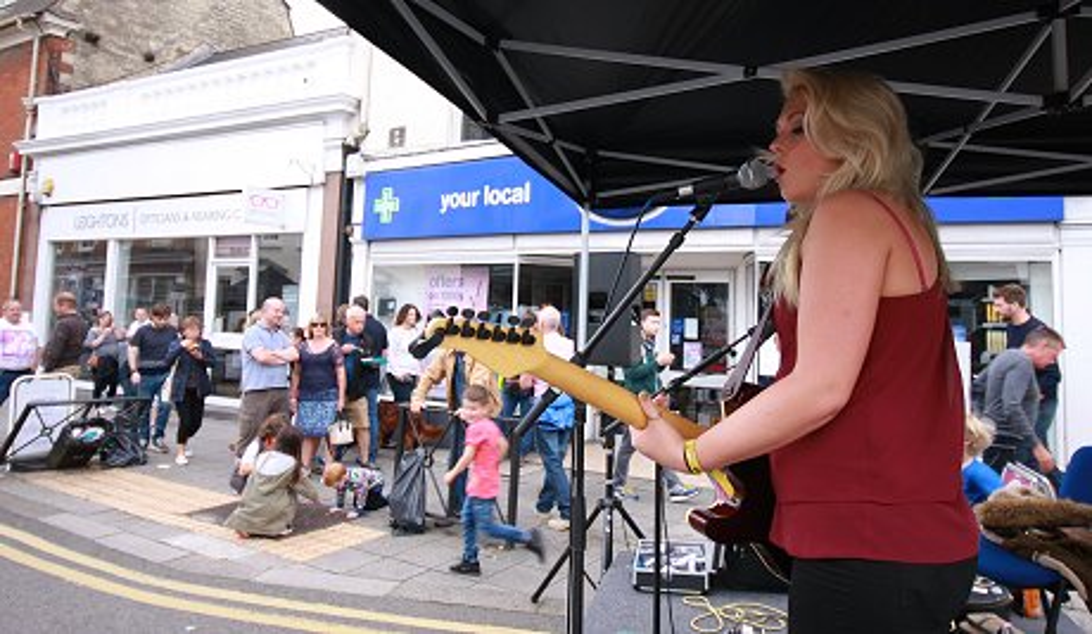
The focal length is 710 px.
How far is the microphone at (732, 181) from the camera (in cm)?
228.9
